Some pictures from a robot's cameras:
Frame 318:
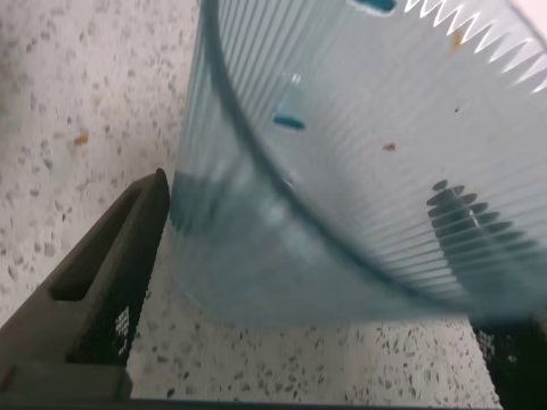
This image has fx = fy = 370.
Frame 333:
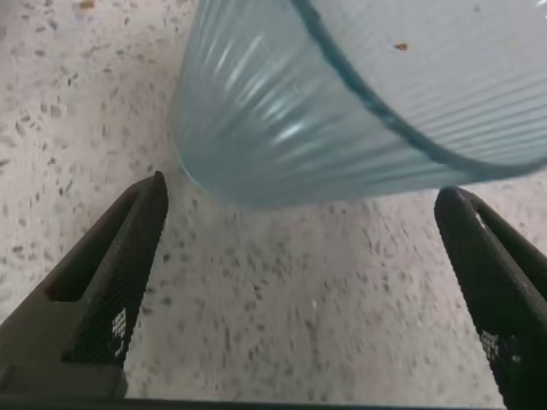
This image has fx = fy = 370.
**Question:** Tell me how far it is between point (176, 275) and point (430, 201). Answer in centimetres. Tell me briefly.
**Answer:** Best guess: 14.2 centimeters.

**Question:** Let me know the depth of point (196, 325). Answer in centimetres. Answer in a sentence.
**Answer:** The depth is 14.1 centimeters.

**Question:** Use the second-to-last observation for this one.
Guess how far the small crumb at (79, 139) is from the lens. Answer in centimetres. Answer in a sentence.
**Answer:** Its depth is about 14.5 centimeters.

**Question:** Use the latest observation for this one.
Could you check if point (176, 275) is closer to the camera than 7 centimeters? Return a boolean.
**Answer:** false

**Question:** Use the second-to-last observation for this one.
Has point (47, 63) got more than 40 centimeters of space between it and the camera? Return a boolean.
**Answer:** false

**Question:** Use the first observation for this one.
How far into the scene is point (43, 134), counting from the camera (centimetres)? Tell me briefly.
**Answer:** 14.1 centimeters from the camera.

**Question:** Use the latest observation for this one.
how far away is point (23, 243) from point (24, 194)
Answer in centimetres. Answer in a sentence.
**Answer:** The distance is about 1.7 centimeters.

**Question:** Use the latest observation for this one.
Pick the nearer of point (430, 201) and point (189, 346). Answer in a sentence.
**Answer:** Point (189, 346) is the nearer one.

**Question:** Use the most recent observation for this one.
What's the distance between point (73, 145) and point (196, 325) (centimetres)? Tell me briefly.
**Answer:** Approximately 8.0 centimeters.

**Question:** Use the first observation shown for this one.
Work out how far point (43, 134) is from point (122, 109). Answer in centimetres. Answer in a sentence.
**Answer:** I get 3.2 centimeters.

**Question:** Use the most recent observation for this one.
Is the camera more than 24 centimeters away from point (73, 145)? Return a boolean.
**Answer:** false

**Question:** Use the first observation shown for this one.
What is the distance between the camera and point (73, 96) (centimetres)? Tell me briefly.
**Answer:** Maybe 15.1 centimeters.

